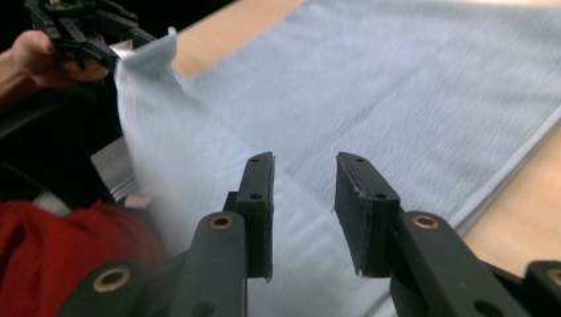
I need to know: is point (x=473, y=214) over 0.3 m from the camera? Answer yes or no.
No.
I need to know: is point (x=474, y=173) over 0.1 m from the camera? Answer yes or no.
Yes.
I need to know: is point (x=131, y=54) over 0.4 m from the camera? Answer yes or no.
No.
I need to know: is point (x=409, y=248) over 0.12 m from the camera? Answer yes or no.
No.
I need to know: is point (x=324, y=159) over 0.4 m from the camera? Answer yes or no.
No.
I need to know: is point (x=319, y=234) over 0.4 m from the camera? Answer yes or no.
No.
